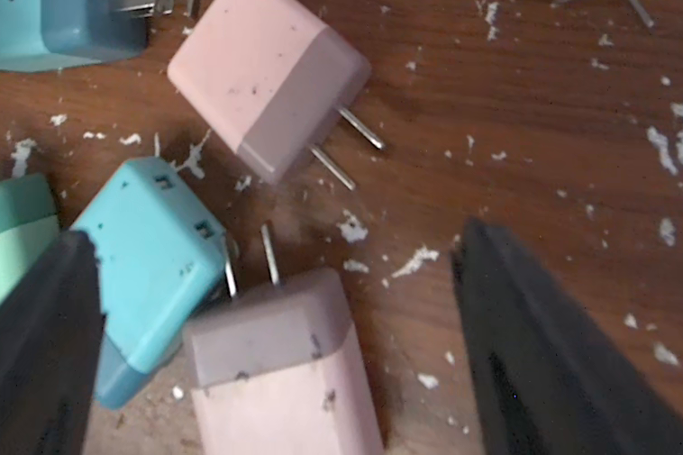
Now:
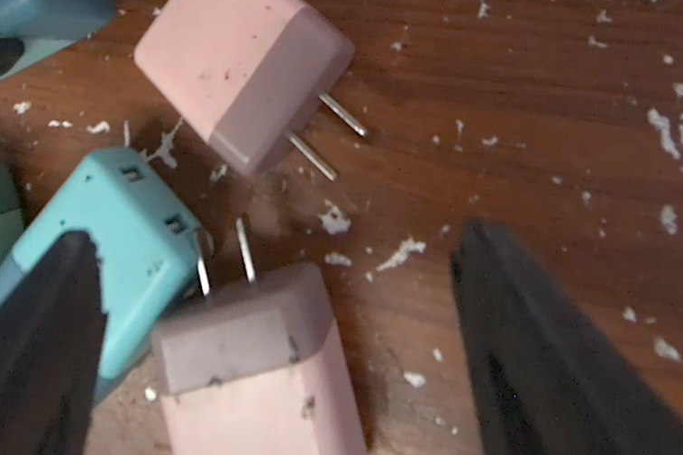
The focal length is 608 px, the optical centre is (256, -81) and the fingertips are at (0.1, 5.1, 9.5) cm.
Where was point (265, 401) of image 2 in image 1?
[289, 394]
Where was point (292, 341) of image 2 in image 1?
[314, 338]
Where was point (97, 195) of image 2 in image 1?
[132, 202]
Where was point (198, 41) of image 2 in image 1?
[227, 59]
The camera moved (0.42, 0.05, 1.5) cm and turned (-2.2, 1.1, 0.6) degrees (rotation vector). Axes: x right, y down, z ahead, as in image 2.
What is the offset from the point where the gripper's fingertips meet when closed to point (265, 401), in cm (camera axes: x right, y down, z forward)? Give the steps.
Same point in image 1: (289, 394)
Lens distortion: small
With the camera's turn undone = (289, 394) rotated by (2.2, -1.1, -0.6) degrees = (281, 357)
Parallax in y = 357 - 401 = -44 px
Pixels from centre = 357 - (-81) = 438 px
Depth = (focal length × move down - pixels from centre × move ahead) / parallax = (608 × 0.05 - 438 × 1.5) / (-44) = (30.4 - 657) / (-44) = -626.6 / (-44) = 14.2 cm
Right of the camera ≈ 0.2 cm
Down from the camera ≈ 10.6 cm
Offset = (right, down, depth) - fingertips = (0.2, 10.6, 14.2) - (0.1, 5.1, 9.5) = (0.1, 5.5, 4.7) cm
Between the fingers? no
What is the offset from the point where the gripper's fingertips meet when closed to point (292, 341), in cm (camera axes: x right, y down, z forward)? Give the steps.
Same point in image 1: (314, 338)
Lens distortion: small
With the camera's turn undone = (314, 338) rotated by (2.2, -1.1, -0.6) degrees = (305, 303)
Parallax in y = 303 - 341 = -38 px
Pixels from centre = 303 - (-81) = 384 px
Depth = (focal length × move down - pixels from centre × move ahead) / parallax = (608 × 0.05 - 384 × 1.5) / (-38) = (30.4 - 576) / (-38) = -545.6 / (-38) = 14.4 cm
Right of the camera ≈ 0.8 cm
Down from the camera ≈ 9.4 cm
Offset = (right, down, depth) - fingertips = (0.8, 9.4, 14.4) - (0.1, 5.1, 9.5) = (0.7, 4.3, 4.9) cm
Between the fingers? no
